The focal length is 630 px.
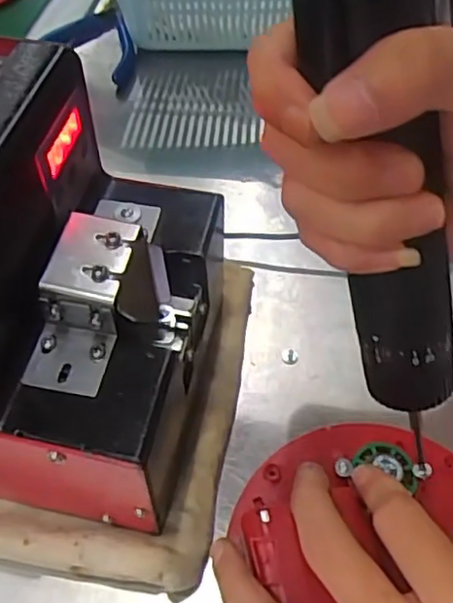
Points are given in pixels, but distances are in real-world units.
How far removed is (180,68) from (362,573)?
0.39 metres

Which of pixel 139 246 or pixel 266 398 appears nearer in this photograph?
pixel 139 246

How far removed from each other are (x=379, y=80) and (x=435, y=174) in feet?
0.18

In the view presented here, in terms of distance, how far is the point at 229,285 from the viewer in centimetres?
33.7

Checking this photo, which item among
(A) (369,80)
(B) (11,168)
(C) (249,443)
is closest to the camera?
(A) (369,80)

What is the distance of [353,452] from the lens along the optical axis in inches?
11.48

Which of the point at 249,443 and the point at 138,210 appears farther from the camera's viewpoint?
the point at 249,443

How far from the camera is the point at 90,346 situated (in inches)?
9.02

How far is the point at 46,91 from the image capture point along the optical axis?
0.22 metres

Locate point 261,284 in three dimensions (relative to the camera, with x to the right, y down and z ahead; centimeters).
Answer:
(1.9, -1.0, 35.6)

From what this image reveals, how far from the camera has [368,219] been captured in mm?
192

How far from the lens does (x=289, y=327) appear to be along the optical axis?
344mm

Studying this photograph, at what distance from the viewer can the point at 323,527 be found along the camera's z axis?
0.768 feet

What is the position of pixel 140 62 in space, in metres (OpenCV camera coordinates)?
(-0.068, -0.187, 0.478)

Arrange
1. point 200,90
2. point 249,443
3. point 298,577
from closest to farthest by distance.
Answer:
point 298,577
point 249,443
point 200,90

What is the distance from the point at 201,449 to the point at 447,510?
0.357 ft

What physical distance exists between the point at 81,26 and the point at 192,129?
123 mm

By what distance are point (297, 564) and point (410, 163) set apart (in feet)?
0.52

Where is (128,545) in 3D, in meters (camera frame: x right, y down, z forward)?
(-0.039, 0.096, 0.259)

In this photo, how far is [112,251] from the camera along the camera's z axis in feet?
0.75

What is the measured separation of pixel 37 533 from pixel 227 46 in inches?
14.31

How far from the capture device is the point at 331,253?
0.677 ft

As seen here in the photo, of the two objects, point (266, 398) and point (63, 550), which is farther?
point (266, 398)
